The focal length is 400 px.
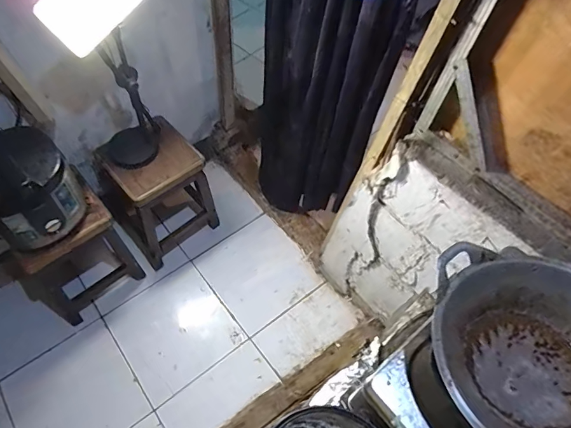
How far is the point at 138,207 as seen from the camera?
130.7cm

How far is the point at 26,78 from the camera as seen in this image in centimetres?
118.7

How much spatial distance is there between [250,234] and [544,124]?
3.749ft

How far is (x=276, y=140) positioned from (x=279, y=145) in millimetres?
36

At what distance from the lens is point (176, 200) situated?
1.751m

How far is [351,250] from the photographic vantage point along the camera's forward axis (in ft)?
4.673

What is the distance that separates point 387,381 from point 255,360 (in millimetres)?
834

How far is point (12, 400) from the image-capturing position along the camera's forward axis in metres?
1.340

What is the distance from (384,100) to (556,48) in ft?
1.242

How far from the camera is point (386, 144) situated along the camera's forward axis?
3.501 ft

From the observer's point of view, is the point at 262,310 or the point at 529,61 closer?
the point at 529,61

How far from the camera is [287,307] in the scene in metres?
1.553

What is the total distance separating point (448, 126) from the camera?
98.1cm

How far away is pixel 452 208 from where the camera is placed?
0.991 metres

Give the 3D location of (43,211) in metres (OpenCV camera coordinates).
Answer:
(-0.642, -0.007, 0.989)

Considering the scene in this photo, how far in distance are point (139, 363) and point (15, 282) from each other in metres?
0.642

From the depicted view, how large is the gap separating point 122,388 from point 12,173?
0.921 m

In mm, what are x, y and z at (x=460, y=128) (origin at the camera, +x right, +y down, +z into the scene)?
(378, -187, 948)

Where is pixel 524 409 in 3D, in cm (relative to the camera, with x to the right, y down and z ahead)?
(33.7, 28.0, 61.9)

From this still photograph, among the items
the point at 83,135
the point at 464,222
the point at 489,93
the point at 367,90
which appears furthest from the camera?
the point at 83,135

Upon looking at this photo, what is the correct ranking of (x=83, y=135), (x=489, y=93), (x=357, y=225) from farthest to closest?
(x=83, y=135) → (x=357, y=225) → (x=489, y=93)

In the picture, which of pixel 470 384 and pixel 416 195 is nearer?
pixel 470 384

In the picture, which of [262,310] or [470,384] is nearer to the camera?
[470,384]
